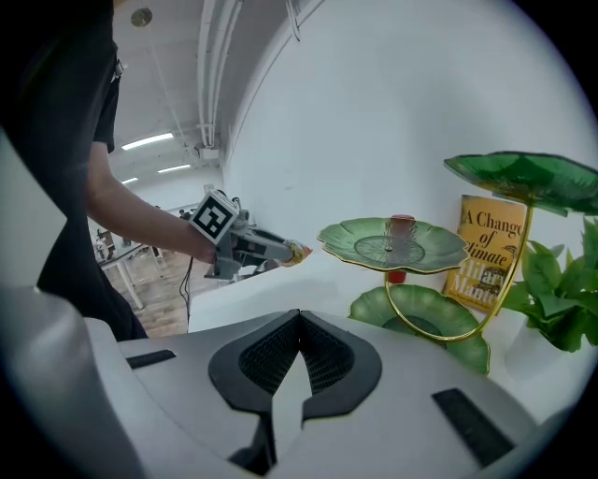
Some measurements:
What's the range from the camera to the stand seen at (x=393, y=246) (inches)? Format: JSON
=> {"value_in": 7.4}
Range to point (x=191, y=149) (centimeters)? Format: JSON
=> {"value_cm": 305.2}
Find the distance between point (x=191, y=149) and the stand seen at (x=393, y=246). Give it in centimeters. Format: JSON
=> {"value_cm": 509.0}
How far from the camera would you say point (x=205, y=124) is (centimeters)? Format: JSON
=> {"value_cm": 202.9}
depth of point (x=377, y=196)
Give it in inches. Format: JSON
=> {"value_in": 17.1}
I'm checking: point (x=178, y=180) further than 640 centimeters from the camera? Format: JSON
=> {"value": false}
